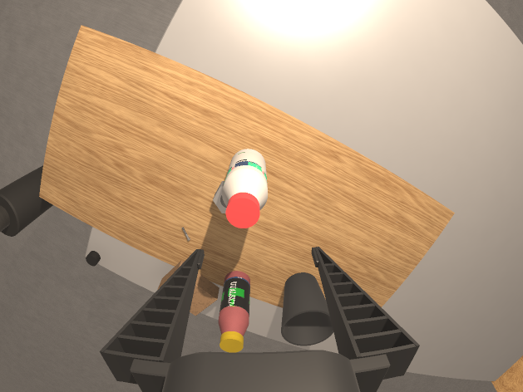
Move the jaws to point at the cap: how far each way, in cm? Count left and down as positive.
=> (27.2, 17.4)
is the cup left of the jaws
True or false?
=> False
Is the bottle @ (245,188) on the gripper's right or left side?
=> left
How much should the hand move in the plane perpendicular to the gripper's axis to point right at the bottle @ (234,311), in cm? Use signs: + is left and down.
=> (2.9, 19.3)
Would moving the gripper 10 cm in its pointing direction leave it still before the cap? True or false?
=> True
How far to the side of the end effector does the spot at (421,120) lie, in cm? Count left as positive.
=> -23.1
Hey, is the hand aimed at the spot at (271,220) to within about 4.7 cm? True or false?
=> False
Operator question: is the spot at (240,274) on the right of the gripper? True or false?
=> False
